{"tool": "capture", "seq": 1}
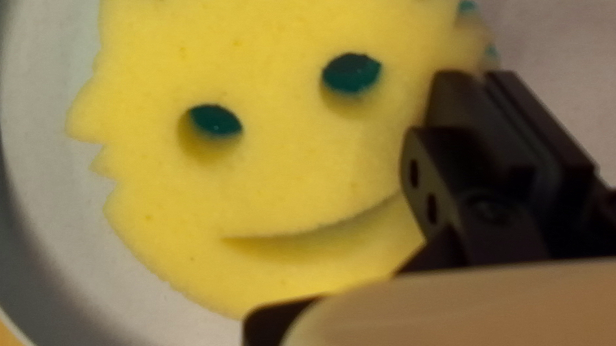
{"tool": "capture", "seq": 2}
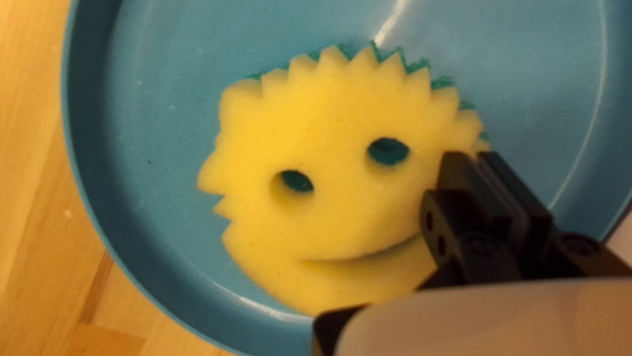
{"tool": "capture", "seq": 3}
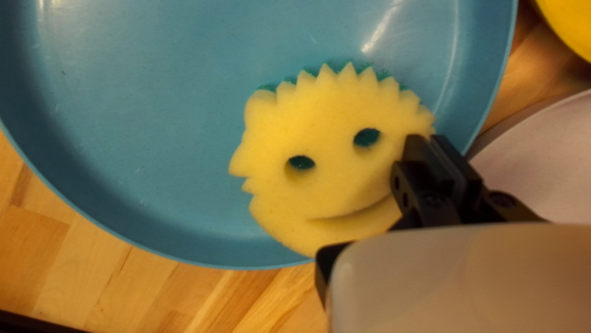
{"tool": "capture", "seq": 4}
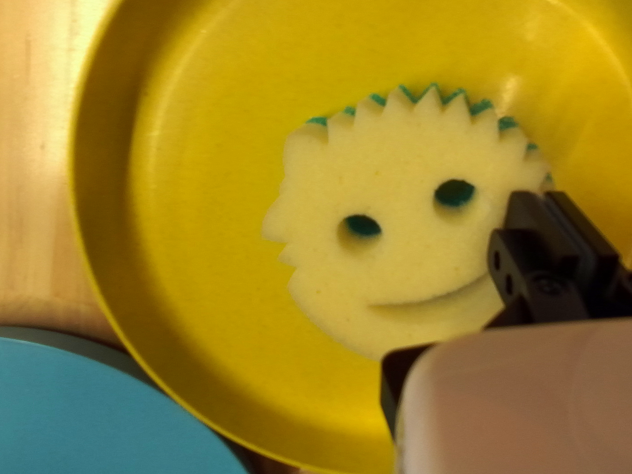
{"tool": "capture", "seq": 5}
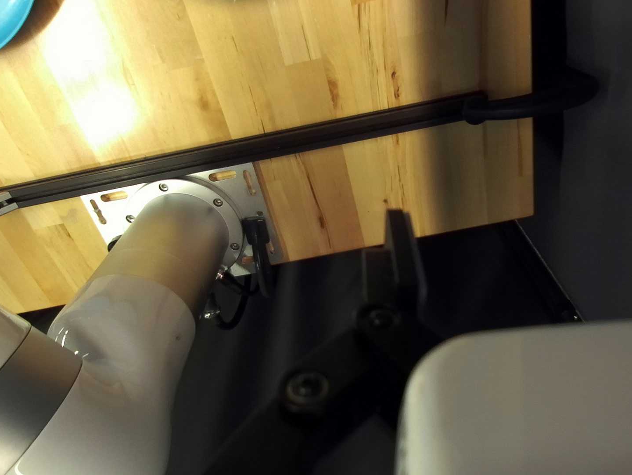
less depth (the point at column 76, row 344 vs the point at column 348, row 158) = point at column 76, row 344
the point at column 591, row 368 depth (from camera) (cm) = 6.8
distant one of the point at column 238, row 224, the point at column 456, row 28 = point at column 238, row 224
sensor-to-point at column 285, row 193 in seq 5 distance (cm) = 49.7
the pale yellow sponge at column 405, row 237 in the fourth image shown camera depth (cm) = 15.9
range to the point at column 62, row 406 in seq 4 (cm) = 24.8
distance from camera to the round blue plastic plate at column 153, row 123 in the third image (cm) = 18.2
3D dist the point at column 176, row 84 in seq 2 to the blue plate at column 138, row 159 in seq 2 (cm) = 3.6
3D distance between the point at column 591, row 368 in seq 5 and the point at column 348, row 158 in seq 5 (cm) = 41.9
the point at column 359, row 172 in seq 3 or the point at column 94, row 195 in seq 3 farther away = point at column 94, row 195 in seq 3
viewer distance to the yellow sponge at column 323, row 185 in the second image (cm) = 16.0
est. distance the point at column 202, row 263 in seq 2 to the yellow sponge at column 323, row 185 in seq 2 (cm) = 9.0
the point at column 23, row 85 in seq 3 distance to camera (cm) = 15.9
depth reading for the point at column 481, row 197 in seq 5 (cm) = 49.2
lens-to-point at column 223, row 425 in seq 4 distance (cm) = 22.1
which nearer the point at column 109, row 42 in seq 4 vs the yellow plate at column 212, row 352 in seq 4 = point at column 109, row 42 in seq 4
